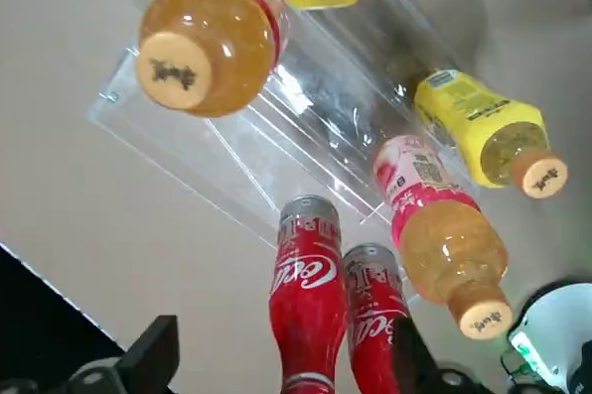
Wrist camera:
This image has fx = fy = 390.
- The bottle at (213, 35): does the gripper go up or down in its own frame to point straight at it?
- up
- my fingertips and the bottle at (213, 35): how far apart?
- 12.4 centimetres
